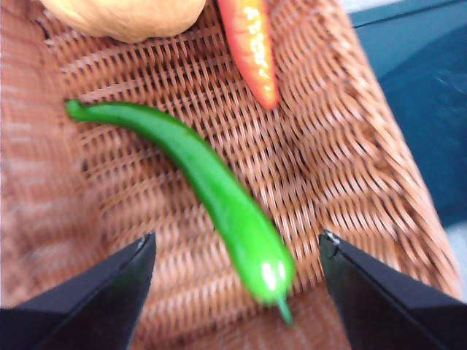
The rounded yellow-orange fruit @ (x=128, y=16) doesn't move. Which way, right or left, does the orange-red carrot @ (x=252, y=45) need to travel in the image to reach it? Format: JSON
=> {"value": "left"}
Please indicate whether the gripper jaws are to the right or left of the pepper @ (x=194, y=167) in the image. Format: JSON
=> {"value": "right"}
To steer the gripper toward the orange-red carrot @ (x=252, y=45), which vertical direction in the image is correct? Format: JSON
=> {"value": "up"}
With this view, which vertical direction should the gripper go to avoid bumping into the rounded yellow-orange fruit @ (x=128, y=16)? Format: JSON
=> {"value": "down"}
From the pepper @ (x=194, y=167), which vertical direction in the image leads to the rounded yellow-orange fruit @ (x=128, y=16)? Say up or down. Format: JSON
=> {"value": "up"}
